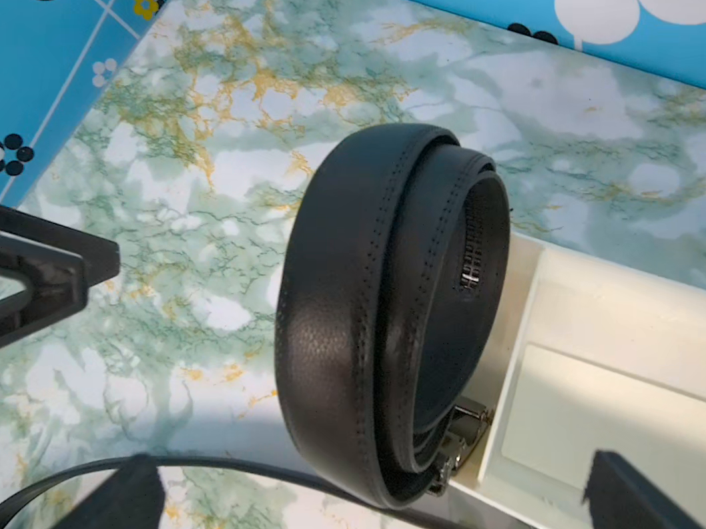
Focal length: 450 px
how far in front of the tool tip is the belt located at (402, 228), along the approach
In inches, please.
2.5 inches
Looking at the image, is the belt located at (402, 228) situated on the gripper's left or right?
Right
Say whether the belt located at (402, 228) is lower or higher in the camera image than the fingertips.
Higher
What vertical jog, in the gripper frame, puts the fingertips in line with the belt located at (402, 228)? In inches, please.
Up: 0.9 inches
